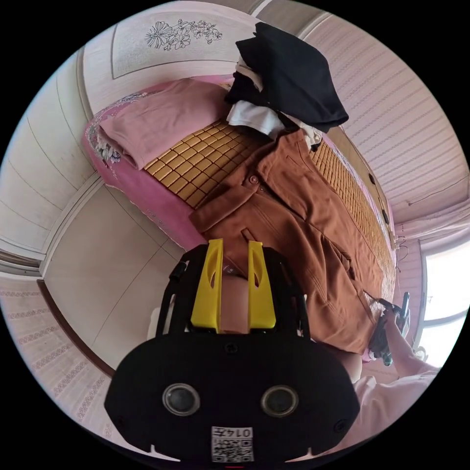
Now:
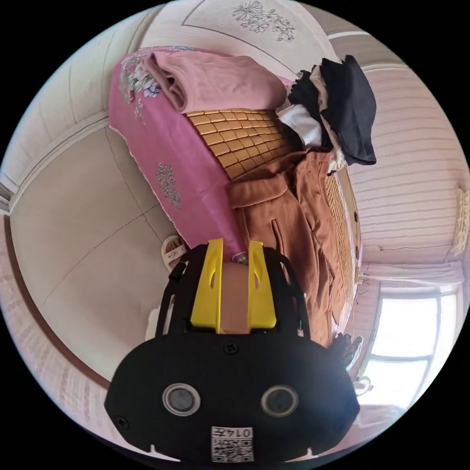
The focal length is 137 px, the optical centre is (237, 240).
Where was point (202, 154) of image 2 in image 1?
[166, 196]
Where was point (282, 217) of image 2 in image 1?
[256, 221]
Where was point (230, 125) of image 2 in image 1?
[184, 156]
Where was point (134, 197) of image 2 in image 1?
[149, 235]
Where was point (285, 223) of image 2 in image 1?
[263, 226]
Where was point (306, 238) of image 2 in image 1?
[295, 232]
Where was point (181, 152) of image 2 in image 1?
[152, 200]
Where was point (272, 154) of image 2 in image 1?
[235, 161]
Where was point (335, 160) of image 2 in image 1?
[307, 135]
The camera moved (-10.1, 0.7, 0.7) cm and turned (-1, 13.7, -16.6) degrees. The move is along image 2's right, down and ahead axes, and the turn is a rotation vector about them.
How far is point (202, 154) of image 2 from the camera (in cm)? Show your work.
Same point in image 1: (166, 196)
Lens distortion: too large to triangulate
Depth ≈ 18.7 cm
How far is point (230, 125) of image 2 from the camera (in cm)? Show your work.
Same point in image 1: (184, 156)
Lens distortion: too large to triangulate
Depth ≈ 21.3 cm
